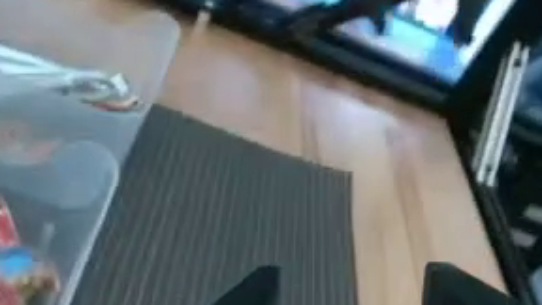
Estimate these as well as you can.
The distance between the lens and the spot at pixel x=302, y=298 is 16 in.
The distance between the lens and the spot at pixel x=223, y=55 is 24 in.
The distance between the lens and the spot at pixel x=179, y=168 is 18 in.
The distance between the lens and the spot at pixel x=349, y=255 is 18 in.
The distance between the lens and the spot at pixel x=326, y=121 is 24 in.
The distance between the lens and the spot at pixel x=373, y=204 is 21 in.
